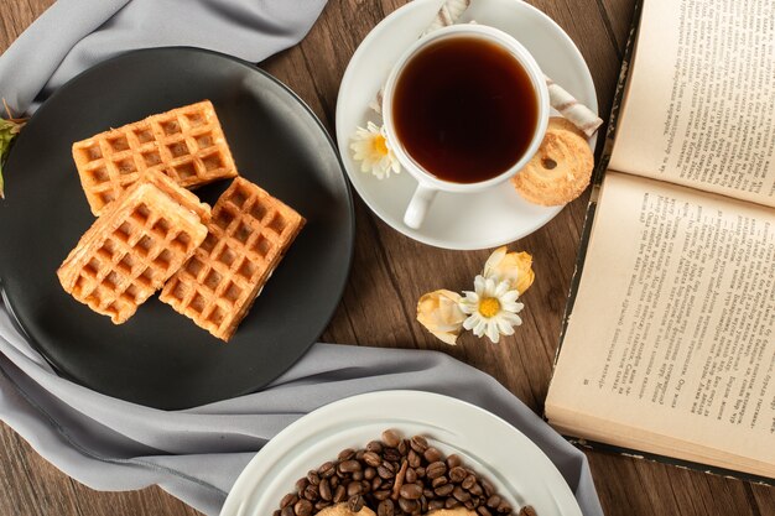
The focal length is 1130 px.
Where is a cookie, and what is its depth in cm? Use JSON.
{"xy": [556, 167], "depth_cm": 65.3}
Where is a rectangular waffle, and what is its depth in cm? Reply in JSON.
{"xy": [155, 151], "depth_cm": 66.6}
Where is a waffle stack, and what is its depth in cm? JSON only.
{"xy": [173, 223], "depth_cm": 64.5}
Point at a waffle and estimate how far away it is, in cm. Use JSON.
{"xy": [233, 259], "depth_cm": 67.0}
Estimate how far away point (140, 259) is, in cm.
65.3
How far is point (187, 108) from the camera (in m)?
0.665
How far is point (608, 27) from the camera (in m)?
0.698
